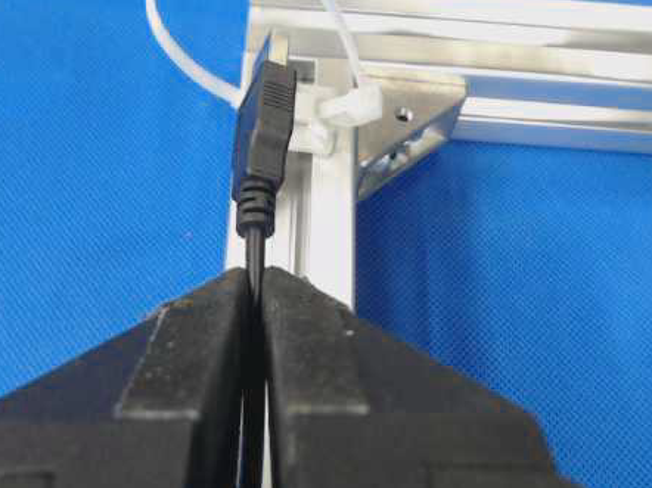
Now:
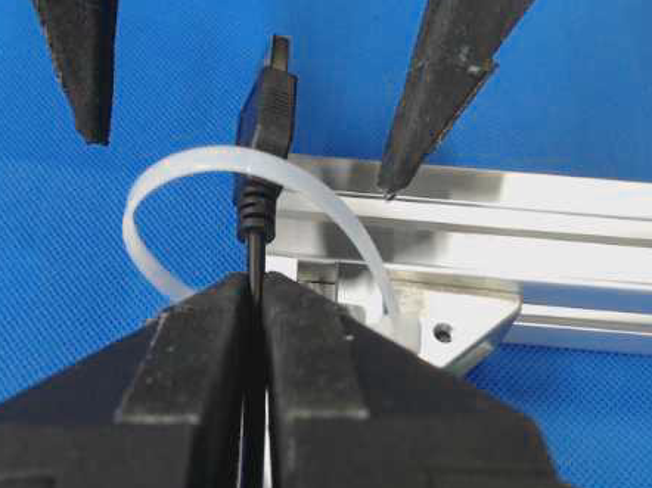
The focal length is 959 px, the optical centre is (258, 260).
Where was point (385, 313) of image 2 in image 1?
[354, 89]
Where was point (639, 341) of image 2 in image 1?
[568, 135]
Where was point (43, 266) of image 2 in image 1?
[70, 81]
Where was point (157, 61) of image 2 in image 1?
out of view
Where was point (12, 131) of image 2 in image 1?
out of view
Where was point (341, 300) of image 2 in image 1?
[320, 87]
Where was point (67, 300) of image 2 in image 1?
[90, 107]
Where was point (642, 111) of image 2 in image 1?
out of view
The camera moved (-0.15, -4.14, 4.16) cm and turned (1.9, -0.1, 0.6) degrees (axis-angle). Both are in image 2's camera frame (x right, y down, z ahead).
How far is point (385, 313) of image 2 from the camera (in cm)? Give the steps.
Match in image 1: (354, 89)
Lens distortion: small
Corrected for the turn = (354, 89) rotated by (-1.9, 0.1, -0.6) degrees = (354, 121)
Disparity in y = 121 - 313 = -192 px
Pixels from centre = 121 - 260 = -139 px
Depth = (focal length · move down - pixels from centre · move ahead) / disparity = (959 · (-4.14) - (-139) · 4.16) / (-192) = (-3970.26 - (-578.24)) / (-192) = -3392.02 / (-192) = 17.7 cm
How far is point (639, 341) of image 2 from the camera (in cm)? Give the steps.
Match in image 1: (568, 135)
Lens distortion: small
Corrected for the turn = (568, 135) rotated by (-1.9, 0.1, -0.6) degrees = (568, 164)
Disparity in y = 164 - 341 = -177 px
Pixels from centre = 164 - 260 = -96 px
Depth = (focal length · move down - pixels from centre · move ahead) / disparity = (959 · (-4.14) - (-96) · 4.16) / (-177) = (-3970.26 - (-399.36)) / (-177) = -3570.9 / (-177) = 20.2 cm
